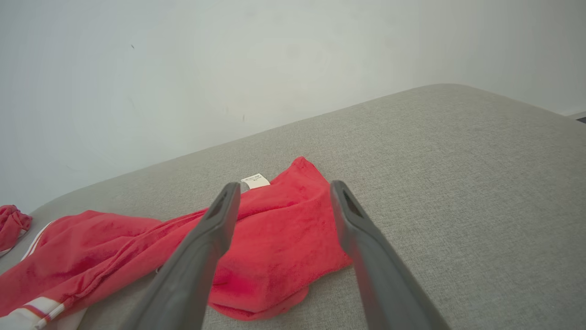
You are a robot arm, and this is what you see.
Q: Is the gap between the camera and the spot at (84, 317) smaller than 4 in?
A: no
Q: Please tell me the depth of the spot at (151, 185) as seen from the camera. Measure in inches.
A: It's roughly 15.0 in from the lens.
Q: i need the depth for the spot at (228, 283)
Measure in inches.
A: The spot at (228, 283) sits about 6.7 in away.
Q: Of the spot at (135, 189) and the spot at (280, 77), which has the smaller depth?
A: Should be the spot at (135, 189).
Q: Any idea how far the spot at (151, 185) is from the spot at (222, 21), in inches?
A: roughly 16.3 in
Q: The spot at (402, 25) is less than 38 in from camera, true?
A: yes
